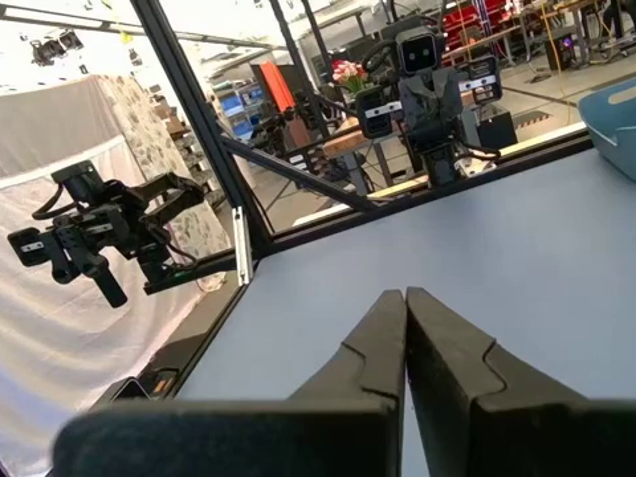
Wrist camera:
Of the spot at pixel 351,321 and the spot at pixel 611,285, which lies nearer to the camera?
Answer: The spot at pixel 611,285
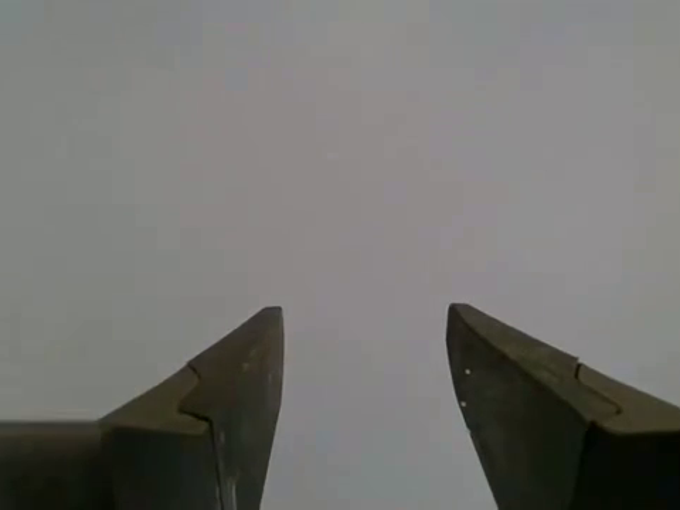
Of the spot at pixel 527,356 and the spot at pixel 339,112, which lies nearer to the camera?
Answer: The spot at pixel 527,356
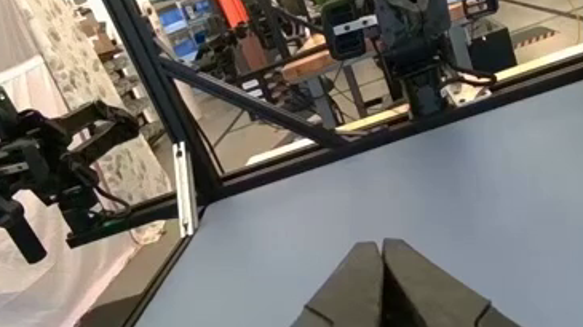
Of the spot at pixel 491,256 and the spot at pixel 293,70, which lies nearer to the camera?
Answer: The spot at pixel 491,256
